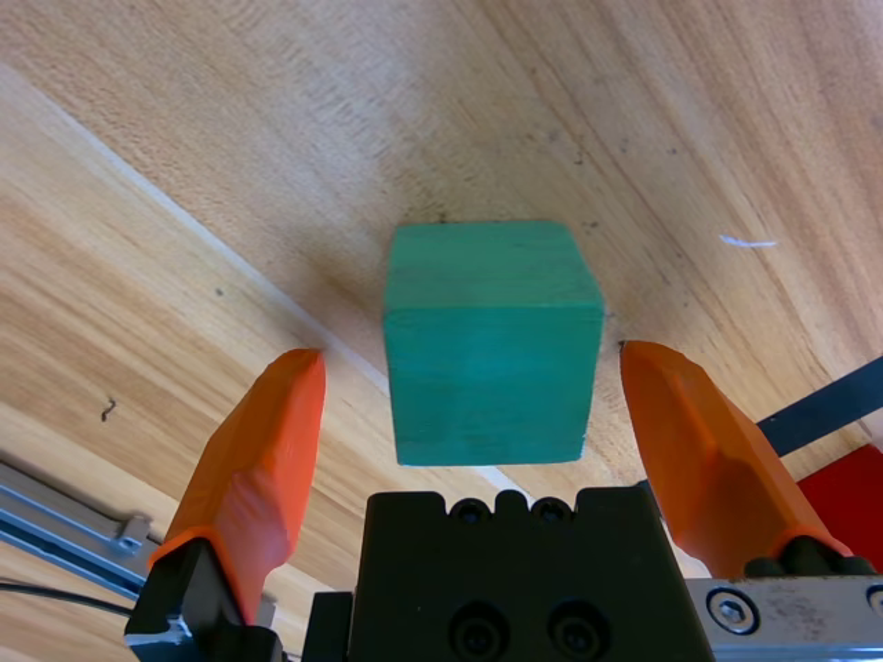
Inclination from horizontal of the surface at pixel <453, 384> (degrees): 0
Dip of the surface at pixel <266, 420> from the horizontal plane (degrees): 85
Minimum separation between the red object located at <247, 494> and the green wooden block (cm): 2.0
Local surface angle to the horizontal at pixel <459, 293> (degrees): 90
